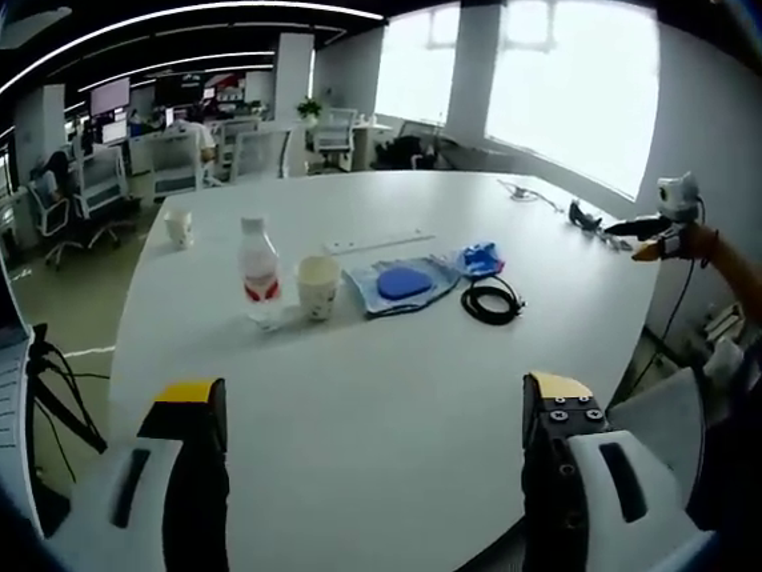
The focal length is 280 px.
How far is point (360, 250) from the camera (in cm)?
62.6
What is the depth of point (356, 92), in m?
4.518
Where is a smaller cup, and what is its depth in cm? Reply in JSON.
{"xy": [180, 228], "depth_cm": 53.8}
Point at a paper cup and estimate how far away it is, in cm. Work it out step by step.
Position in the image: (319, 272)
Endpoints: (319, 256), (319, 320)
Apparent span = 320 - 256 = 64 px
Real span: about 9.9 cm
Distance = focal length * real span / apparent span = 280 * 9.9 / 64 = 43.3 cm
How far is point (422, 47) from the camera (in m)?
3.049
